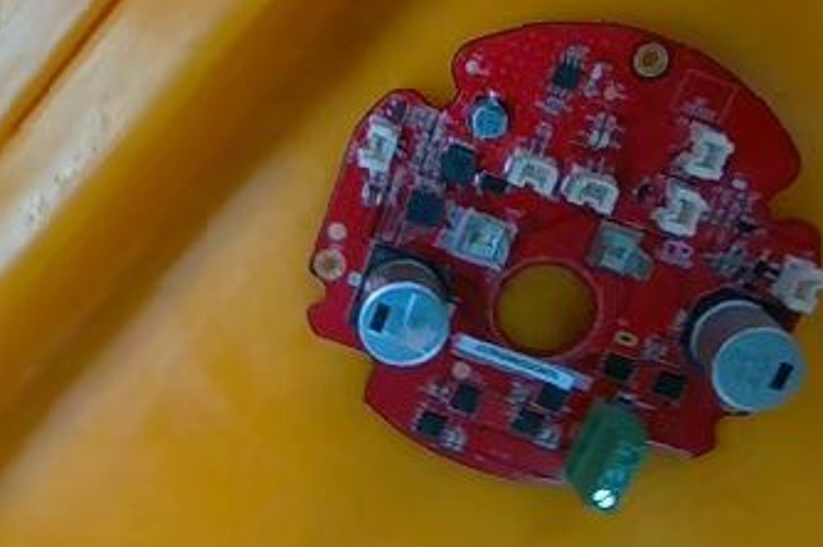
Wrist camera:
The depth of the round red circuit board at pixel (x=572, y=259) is 18.2 cm.
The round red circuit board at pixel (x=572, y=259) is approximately 9.1 cm in width.
